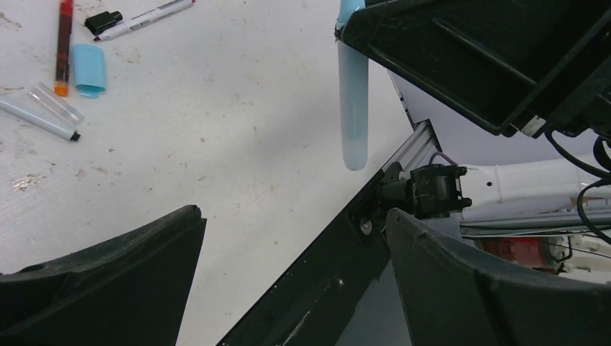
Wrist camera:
The spot at (444, 176) is at a depth of 46cm.
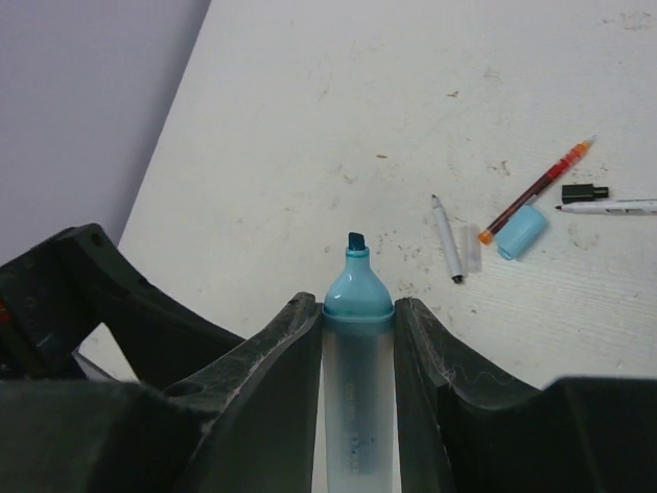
The spot at (432, 164) is at a depth of 43cm.
